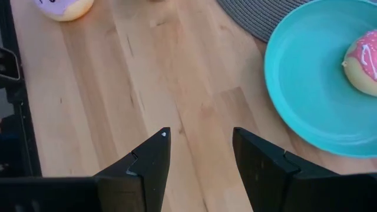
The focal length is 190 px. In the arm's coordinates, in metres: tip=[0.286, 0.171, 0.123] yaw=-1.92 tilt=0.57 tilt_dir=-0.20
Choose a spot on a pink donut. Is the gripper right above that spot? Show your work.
Pink donut: pixel (364, 59)
Going straight down, the gripper lands at: (206, 141)
Error right in the picture ≈ 0.183 m
Error up in the picture ≈ 0.093 m
Picture right, in the arm's axes = (cos(yaw), sin(yaw)) = (cos(-1.92), sin(-1.92)) = (-0.342, -0.940)
Picture up, in the arm's axes = (-sin(yaw), cos(yaw)) = (0.940, -0.342)
Move = error right × picture right + error up × picture up = 0.183 × (-0.342, -0.940) + 0.093 × (0.940, -0.342) = (0.025, -0.204) m
New position = tip + move = (0.286, 0.171) + (0.025, -0.204) = (0.311, -0.033) m
Distance to move = √(0.025² + (-0.204)²) = 0.206 m
Lined up (within 0.02 m)? 0.206 ≥ 0.02, so no
